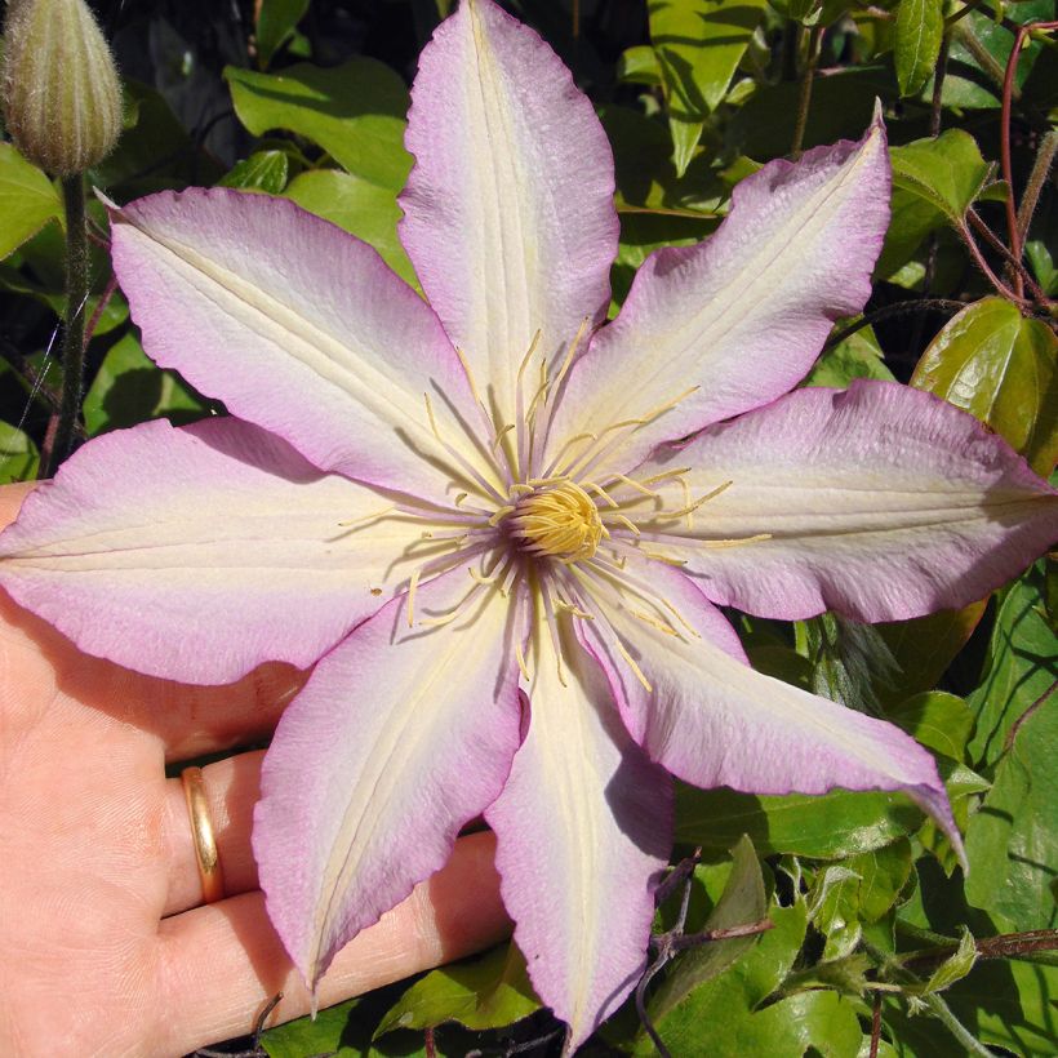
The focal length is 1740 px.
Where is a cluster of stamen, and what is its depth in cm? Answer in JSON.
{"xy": [551, 518], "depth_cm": 25.0}
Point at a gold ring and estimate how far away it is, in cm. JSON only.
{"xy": [203, 835], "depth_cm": 28.0}
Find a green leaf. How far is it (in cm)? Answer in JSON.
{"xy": [792, 822], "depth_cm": 25.7}
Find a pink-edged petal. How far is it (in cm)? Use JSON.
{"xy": [578, 840], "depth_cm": 24.1}
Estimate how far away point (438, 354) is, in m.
0.245
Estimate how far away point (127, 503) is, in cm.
23.3
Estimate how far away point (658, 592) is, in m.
0.249
